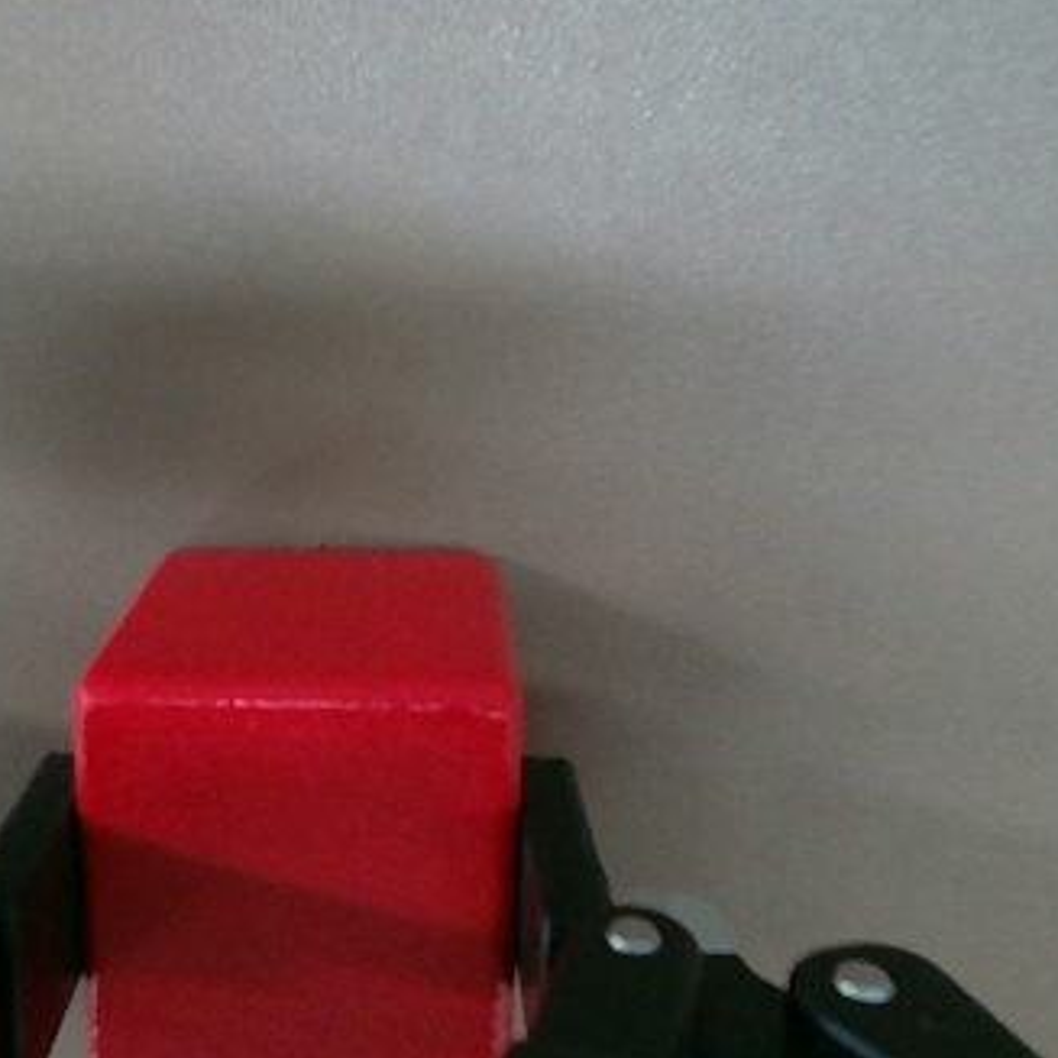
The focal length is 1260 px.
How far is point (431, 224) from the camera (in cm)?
16.6
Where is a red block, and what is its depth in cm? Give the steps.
Pixel: (296, 716)
Endpoints: (82, 816), (516, 816)
Apparent span = 516 - 82 = 434 px
Physical span ≈ 4.7 cm
Depth = focal length × physical span / apparent span = 1260 × 4.7 / 434 = 13.6 cm
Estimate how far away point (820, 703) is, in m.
0.177
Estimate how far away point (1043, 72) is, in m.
0.160
